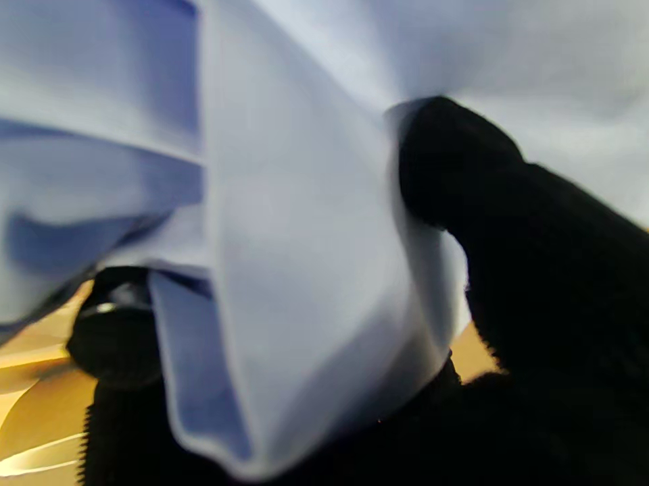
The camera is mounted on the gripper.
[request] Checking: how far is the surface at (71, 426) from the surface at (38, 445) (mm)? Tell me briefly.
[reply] Best guess: 21 mm.
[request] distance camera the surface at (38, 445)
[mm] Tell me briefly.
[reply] 233 mm.
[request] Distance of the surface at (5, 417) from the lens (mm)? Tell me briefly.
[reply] It's 250 mm away.
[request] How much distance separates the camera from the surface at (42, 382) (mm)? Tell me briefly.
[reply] I'd estimate 259 mm.
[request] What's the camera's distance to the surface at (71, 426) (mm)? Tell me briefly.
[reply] About 239 mm.
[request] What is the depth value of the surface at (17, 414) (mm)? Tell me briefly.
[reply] Somewhere near 244 mm.
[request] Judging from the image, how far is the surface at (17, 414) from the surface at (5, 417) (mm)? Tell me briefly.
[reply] They're about 16 mm apart.
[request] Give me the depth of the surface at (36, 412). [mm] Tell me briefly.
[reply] It's about 244 mm away.
